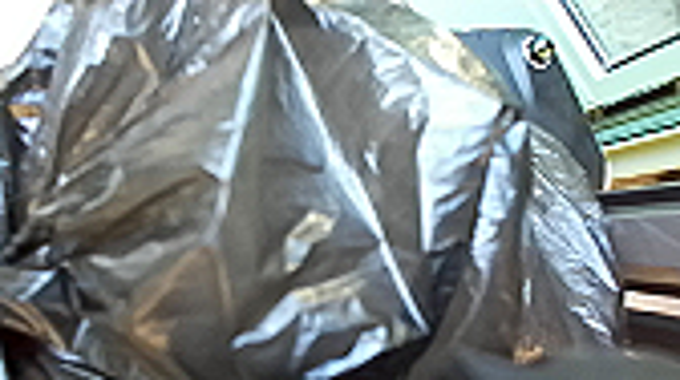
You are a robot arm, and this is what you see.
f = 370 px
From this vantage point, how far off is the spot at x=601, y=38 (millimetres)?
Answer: About 872 millimetres
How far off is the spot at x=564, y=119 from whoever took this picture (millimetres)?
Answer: About 566 millimetres
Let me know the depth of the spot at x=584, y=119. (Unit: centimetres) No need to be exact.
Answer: About 59 centimetres
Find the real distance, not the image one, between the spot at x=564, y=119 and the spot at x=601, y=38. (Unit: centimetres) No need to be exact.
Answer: About 48 centimetres
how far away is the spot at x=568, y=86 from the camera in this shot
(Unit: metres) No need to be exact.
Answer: About 0.59 metres
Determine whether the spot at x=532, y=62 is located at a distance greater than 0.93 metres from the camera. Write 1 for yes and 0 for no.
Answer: 0
